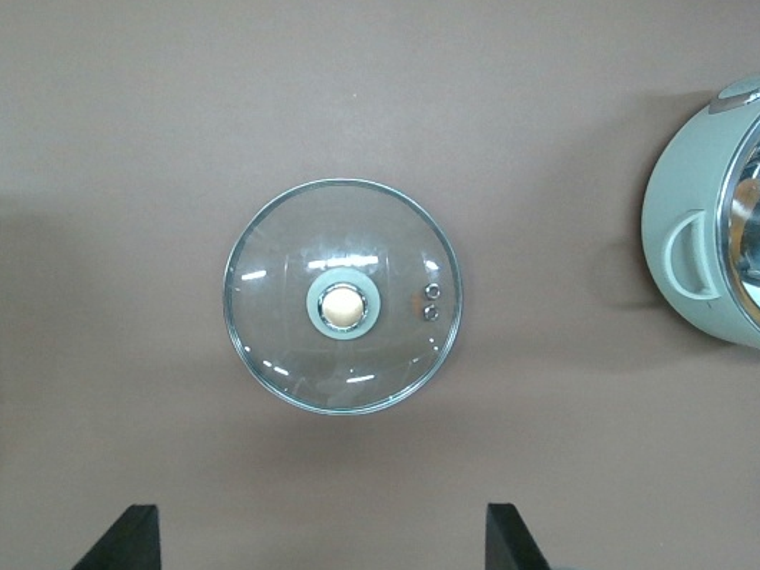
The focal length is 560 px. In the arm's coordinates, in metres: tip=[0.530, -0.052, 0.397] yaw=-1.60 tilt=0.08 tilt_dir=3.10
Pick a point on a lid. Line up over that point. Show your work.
Lid: at (342, 295)
Spot straight below the gripper: (348, 307)
Offset right in the picture ≈ -0.005 m
Offset up in the picture ≈ 0.011 m
Picture right, in the arm's axes = (cos(yaw), sin(yaw)) = (cos(-1.60), sin(-1.60)) = (-0.029, -1.000)
Picture up, in the arm's axes = (-sin(yaw), cos(yaw)) = (1.000, -0.029)
Move = offset right * picture right + offset up * picture up = -0.005 * (-0.029, -1.000) + 0.011 * (1.000, -0.029) = (0.011, 0.005) m
Goal = tip + move = (0.530, -0.052) + (0.011, 0.005) = (0.541, -0.047) m
Distance to move = sqrt(0.011^2 + 0.005^2) = 0.012 m
Lined up before the move (within 0.02 m)? 0.012 < 0.02, so yes
